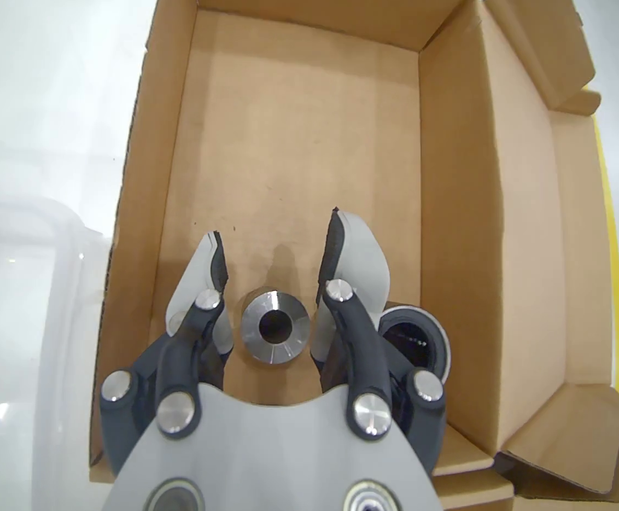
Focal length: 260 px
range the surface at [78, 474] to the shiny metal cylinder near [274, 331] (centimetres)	17.3
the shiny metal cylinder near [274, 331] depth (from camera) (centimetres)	14.9
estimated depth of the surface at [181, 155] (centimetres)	18.0
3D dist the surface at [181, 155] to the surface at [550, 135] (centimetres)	39.4
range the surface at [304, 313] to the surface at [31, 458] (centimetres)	21.2
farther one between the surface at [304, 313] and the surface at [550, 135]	surface at [550, 135]
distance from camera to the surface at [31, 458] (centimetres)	15.4
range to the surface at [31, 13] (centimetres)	15.8
